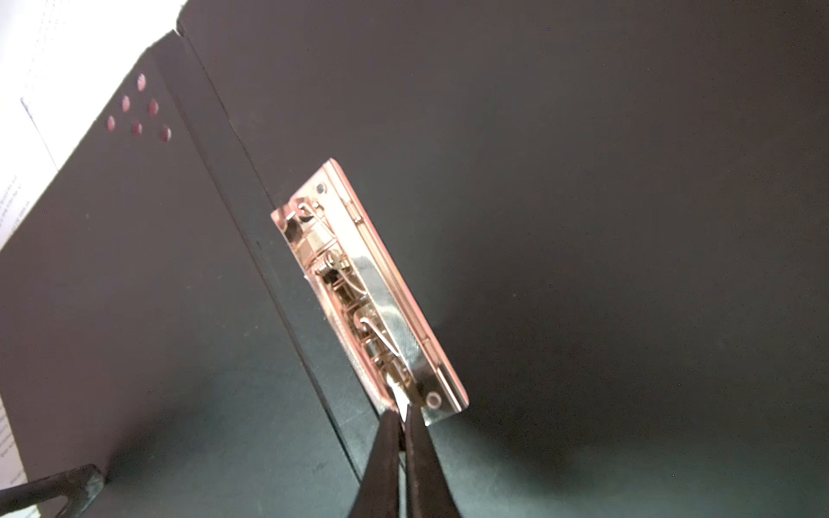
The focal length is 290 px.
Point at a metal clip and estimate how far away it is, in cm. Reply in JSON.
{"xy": [398, 360], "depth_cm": 11.2}
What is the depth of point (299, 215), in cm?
12.1
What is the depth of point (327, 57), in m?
0.115
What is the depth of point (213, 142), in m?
0.136
